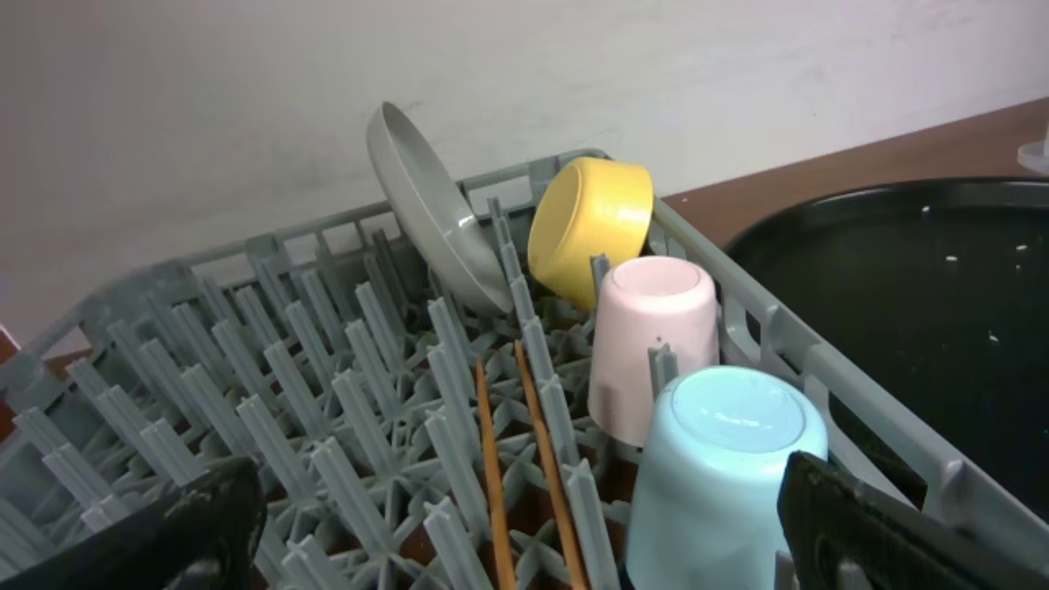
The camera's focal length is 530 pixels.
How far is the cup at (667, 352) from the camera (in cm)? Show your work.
True span ≈ 6.3 cm
Opposite edges: (593, 346), (717, 357)
Span in the image = √((717 − 593)² + (357 − 346)²) = 124 px
Depth = focal length × true span / span in the image = 530 × 6.3 / 124 = 26.9 cm
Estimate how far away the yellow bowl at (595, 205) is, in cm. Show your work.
True span ≈ 10.5 cm
Opposite edges: (554, 291), (625, 163)
Span in the image = √((625 − 554)² + (291 − 163)²) = 146 px
Depth = focal length × true span / span in the image = 530 × 10.5 / 146 = 38.1 cm
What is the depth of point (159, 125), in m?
0.533
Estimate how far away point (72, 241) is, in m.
0.577
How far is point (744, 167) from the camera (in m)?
0.627
